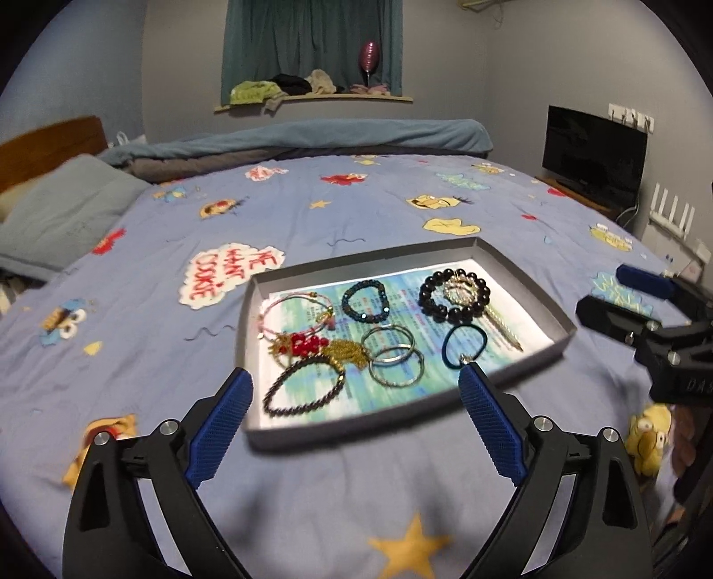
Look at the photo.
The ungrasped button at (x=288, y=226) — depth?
I can't see the ungrasped button here.

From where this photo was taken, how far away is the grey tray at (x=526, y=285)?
Depth: 26.8 cm.

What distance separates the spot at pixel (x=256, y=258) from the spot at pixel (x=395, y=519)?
About 36.1 cm, straight-line.

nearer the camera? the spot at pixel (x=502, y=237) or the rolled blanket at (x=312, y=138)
The spot at pixel (x=502, y=237).

